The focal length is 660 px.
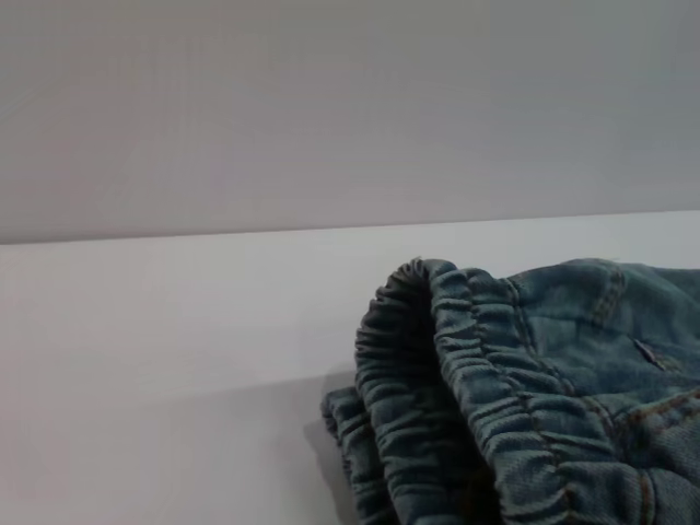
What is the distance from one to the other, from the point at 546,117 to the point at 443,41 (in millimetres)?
97

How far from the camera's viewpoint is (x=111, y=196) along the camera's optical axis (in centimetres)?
35.5

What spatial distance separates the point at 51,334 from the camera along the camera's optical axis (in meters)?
0.304

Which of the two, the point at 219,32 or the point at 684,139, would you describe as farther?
the point at 684,139

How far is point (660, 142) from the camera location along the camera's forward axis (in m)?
0.473

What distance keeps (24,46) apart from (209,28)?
82 millimetres

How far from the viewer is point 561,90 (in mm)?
412

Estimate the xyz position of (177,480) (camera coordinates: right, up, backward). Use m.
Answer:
(-0.060, -0.079, -0.246)

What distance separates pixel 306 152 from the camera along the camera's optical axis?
377 millimetres

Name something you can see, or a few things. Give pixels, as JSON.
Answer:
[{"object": "gathered waist", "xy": [459, 406]}]

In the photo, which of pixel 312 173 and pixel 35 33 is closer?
pixel 35 33

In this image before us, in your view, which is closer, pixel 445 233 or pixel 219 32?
pixel 219 32

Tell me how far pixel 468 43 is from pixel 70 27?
204 millimetres

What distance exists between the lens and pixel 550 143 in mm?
436

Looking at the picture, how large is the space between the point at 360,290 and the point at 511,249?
0.117m

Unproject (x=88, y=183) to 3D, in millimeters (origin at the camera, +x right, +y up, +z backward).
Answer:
(-131, 42, -347)

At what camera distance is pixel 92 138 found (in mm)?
333

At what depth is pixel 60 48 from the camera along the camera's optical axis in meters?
0.303
